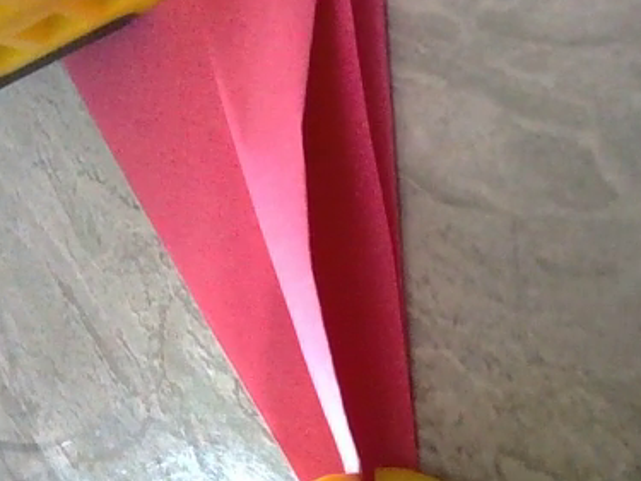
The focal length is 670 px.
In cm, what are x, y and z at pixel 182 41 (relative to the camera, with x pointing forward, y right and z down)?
(11.4, -2.3, -3.3)

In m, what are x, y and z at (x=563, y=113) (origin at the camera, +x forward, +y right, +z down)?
(0.066, 0.024, -0.013)

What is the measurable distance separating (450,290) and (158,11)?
7.3 cm

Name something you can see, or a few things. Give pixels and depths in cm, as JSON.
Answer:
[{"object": "stacked folds", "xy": [276, 184], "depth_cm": 10.0}]

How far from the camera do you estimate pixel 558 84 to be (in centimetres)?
6.6

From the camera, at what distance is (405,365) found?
8.7 cm

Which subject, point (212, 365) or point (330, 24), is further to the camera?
point (212, 365)

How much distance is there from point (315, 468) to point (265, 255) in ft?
0.116

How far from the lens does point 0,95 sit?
19.8cm

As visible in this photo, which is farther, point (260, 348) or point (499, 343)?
point (260, 348)

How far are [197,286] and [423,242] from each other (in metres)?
0.058

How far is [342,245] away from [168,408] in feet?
0.254

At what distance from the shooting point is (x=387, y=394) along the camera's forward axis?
0.090m

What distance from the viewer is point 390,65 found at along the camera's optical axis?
0.269ft

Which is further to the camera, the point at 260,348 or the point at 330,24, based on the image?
the point at 260,348

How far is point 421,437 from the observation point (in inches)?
3.50

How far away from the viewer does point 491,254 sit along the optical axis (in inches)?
2.96

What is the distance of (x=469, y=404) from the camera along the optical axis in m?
0.082
